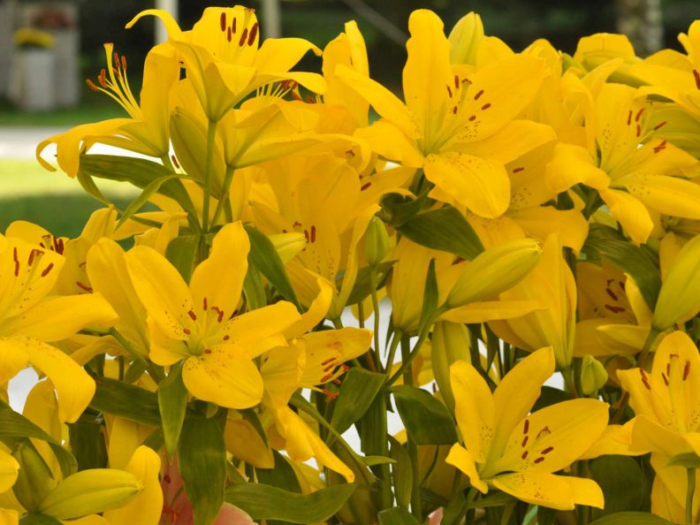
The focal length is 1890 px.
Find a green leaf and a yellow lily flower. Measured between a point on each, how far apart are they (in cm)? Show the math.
Green leaf: pixel (203, 471), depth ≈ 132.7 cm
Yellow lily flower: pixel (456, 117), depth ≈ 138.5 cm
Difference in the image plane ≈ 31.3 cm
Depth difference = 138.5 - 132.7 = 5.8 cm
Distance = √(difference in the image plane² + depth difference²) = √(31.3² + 5.8²) = 31.8 cm
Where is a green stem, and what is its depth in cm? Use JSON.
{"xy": [209, 173], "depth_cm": 134.3}
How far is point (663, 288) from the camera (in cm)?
138.6
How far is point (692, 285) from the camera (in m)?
1.38
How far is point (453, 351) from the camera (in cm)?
138.2
